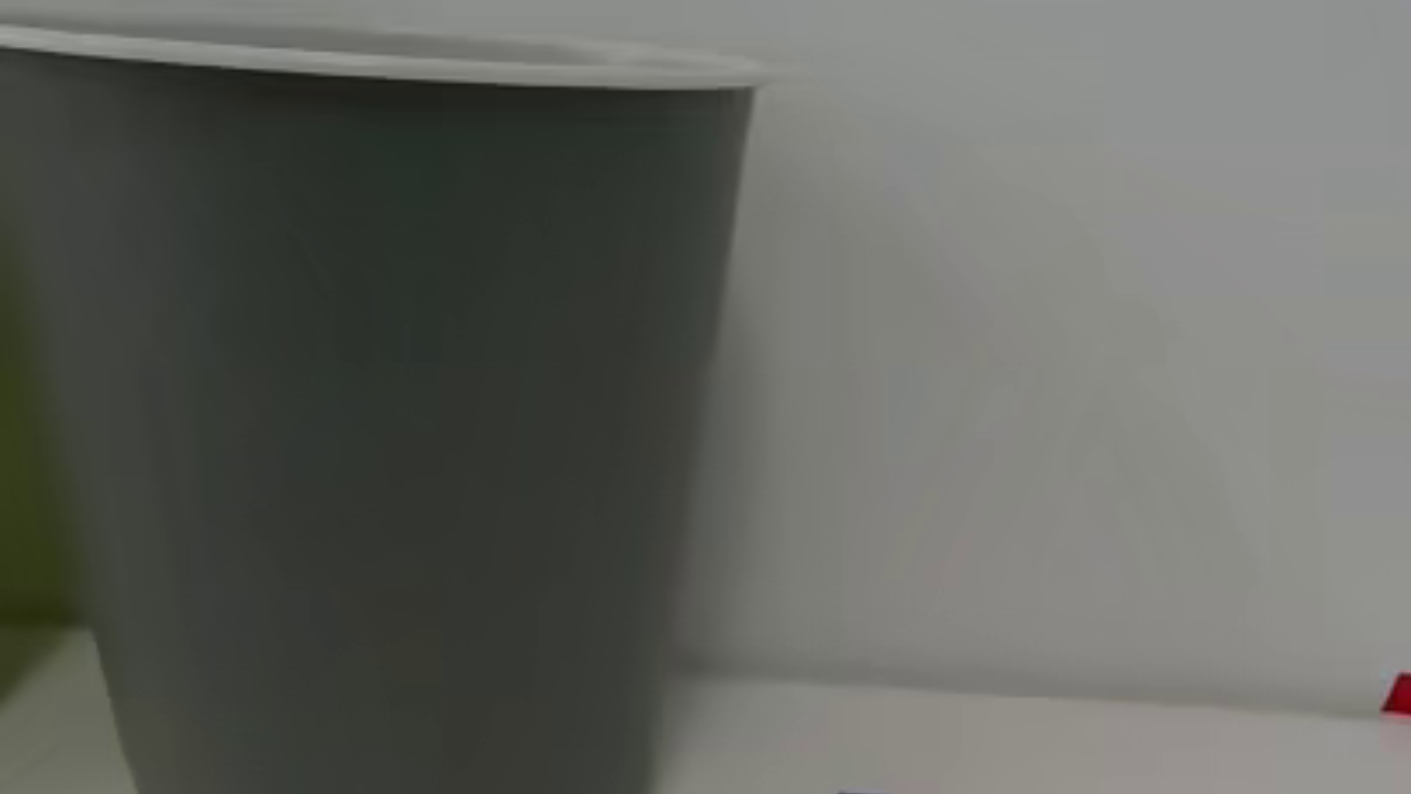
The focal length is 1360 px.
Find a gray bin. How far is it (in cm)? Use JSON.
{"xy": [377, 519], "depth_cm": 31.7}
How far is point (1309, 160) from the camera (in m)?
0.462
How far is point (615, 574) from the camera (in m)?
0.363
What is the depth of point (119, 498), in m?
0.321
